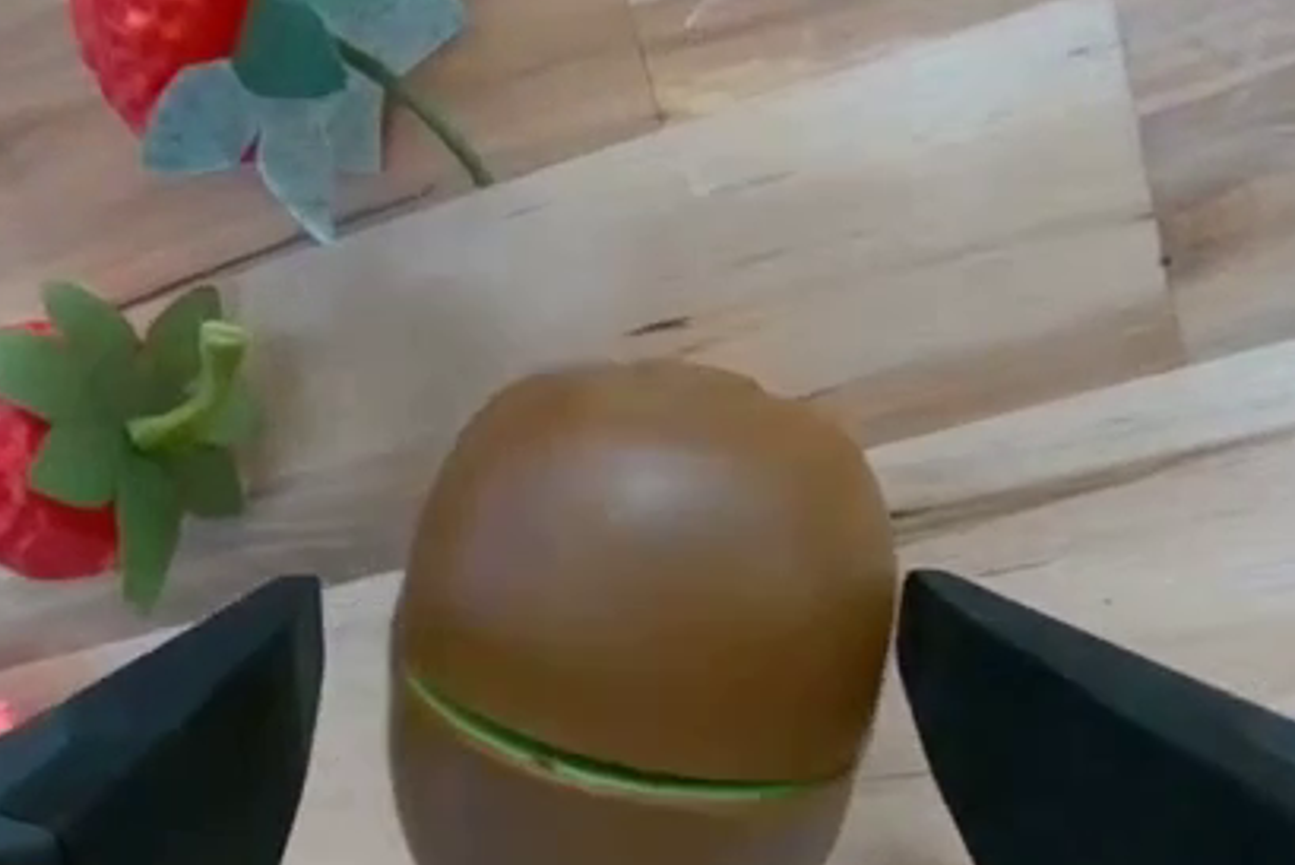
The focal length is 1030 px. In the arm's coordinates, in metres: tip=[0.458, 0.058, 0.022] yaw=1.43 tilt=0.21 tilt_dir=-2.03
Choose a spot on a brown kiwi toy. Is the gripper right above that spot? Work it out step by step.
Brown kiwi toy: pixel (644, 616)
Spot straight below the gripper: (625, 612)
Offset right in the picture ≈ 0.003 m
Offset up in the picture ≈ 0.007 m
Picture right, in the arm's axes = (cos(yaw), sin(yaw)) = (cos(1.43), sin(1.43)) = (0.140, 0.990)
Picture up, in the arm's axes = (-sin(yaw), cos(yaw)) = (-0.990, 0.140)
Move = offset right · picture right + offset up · picture up = 0.003 · (0.140, 0.990) + 0.007 · (-0.990, 0.140) = (-0.007, 0.004) m
New position = tip + move = (0.458, 0.058) + (-0.007, 0.004) = (0.451, 0.062) m
Length of the move = √((-0.007)² + 0.004²) = 0.008 m
Lined up (within 0.02 m)? 0.008 < 0.02, so yes
